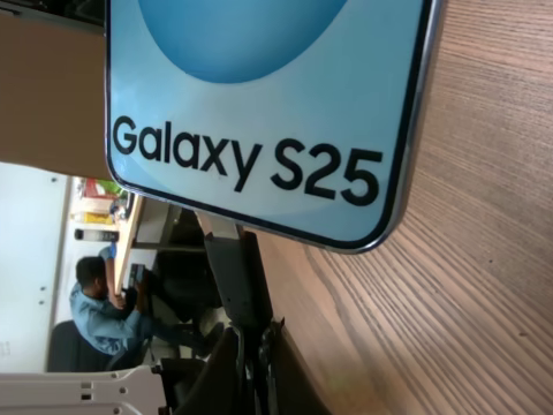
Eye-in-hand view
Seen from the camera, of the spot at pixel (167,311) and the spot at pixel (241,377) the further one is the spot at pixel (167,311).
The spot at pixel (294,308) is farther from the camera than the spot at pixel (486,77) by 18 centimetres.
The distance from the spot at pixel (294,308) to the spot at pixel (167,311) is 199 centimetres.
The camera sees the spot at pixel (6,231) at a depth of 210 centimetres.
